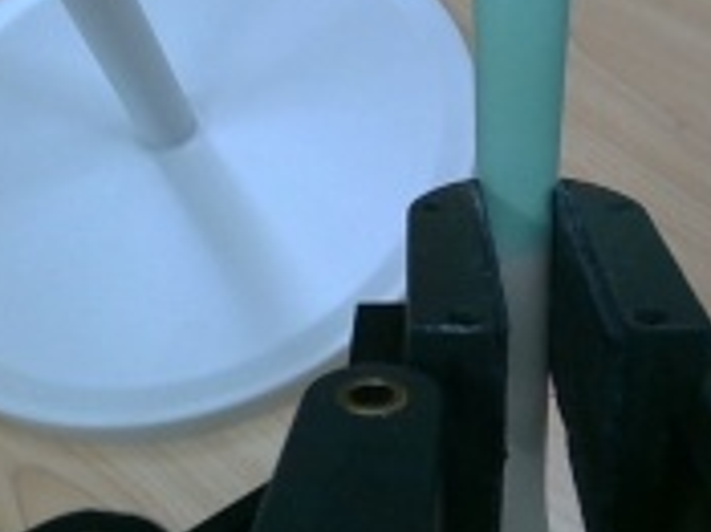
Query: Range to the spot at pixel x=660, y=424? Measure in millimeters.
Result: Roughly 74 mm
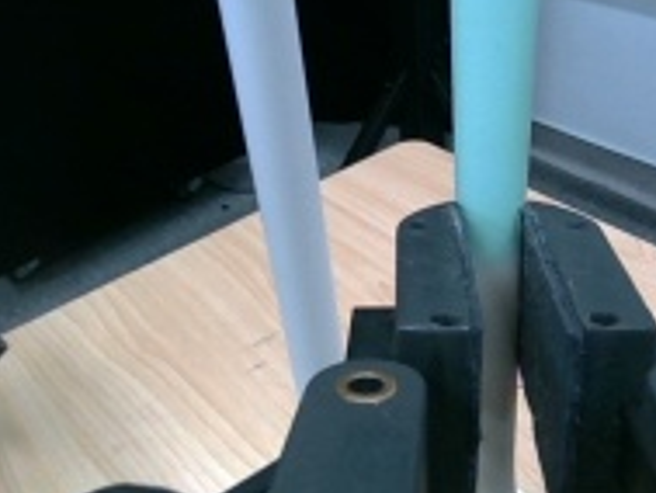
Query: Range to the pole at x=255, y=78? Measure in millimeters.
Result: Roughly 194 mm
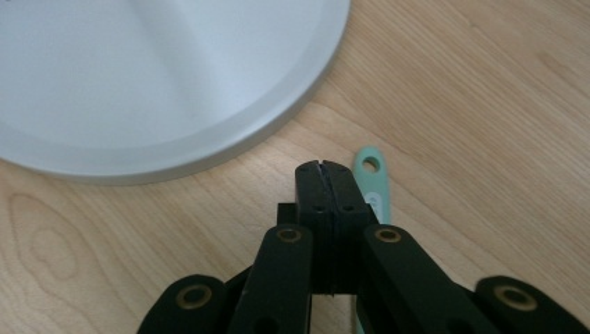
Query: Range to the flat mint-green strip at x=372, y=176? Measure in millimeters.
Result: Roughly 126 mm
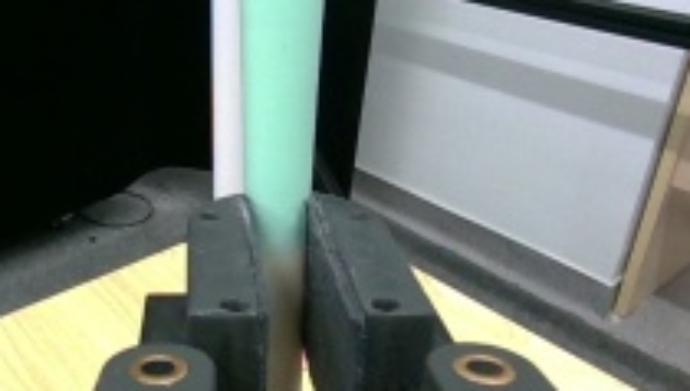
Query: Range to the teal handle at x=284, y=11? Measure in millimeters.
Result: Roughly 86 mm
